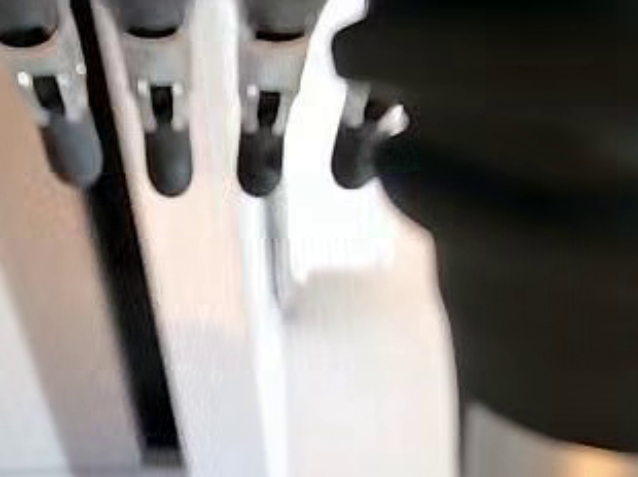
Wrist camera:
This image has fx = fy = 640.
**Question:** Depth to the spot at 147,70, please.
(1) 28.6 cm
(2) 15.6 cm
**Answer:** (2) 15.6 cm

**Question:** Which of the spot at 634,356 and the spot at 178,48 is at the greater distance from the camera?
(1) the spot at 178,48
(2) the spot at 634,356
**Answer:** (1) the spot at 178,48

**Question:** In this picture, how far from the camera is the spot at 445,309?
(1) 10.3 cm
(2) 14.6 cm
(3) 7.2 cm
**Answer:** (3) 7.2 cm

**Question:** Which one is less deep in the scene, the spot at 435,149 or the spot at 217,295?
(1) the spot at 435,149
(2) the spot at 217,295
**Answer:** (1) the spot at 435,149

